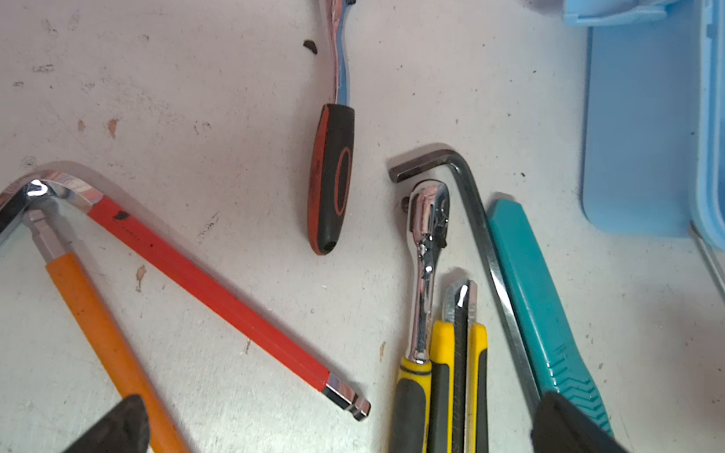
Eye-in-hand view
Operator: Find the distance between point (322, 59) and the camera. (Unit: meters)
Robot: 0.196
Operator: From the camera's viewpoint, is point (676, 104) closer in than point (134, 36)? (Y/N)
Robot: N
Operator: What depth would a depth sensor at the camera report for point (227, 351), in meters?
Robot: 0.183
Operator: Tell me how far into the scene point (117, 4) sits, measured from the camera. (Unit: meters)
Robot: 0.163
Operator: Find the distance between point (347, 138) and the camera. (Unit: meters)
Robot: 0.182
Operator: In this picture, how far from the camera is point (302, 149), in meters?
Robot: 0.193
Operator: Please estimate how far point (134, 36) lies from point (117, 4). (Unit: meters)
Robot: 0.015
